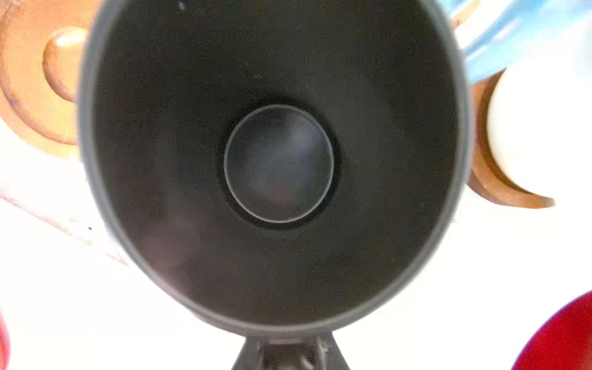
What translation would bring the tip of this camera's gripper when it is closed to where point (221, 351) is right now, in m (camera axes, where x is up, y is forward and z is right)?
(-0.054, 0.058, -0.045)

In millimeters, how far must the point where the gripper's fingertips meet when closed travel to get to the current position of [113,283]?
129

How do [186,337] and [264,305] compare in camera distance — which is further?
[186,337]

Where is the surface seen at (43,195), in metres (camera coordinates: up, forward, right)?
(0.003, 0.141, -0.164)

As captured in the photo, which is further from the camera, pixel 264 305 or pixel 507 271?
pixel 507 271

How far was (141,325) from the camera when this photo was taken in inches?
5.85

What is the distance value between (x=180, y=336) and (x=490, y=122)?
9.65 inches

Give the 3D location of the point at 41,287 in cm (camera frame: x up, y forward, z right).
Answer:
(-5.6, 14.4, -16.9)

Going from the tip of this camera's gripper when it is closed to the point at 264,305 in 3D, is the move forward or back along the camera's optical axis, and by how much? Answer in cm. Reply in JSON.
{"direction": "back", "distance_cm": 3.6}

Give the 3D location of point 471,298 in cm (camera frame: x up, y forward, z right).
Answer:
(-6.8, 15.4, 13.8)

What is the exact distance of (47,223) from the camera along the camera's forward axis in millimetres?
139

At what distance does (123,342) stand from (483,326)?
268 mm

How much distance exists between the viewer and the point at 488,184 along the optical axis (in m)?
0.14

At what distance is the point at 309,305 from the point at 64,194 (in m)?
0.18

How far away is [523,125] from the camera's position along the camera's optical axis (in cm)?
11.2

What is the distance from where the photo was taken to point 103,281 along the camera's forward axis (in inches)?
5.69

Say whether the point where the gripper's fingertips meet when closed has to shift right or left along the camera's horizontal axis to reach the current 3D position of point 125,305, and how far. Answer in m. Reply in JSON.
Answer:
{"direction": "left", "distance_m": 0.112}

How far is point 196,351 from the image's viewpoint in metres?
0.15

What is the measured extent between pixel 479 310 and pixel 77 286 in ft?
0.96

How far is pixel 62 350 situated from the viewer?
5.87 inches

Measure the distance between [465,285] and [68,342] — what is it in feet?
0.95

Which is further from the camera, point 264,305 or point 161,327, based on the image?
point 161,327

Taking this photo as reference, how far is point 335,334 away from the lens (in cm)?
15.5

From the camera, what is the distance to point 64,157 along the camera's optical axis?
13.2 centimetres

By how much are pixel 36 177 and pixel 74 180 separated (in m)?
0.02
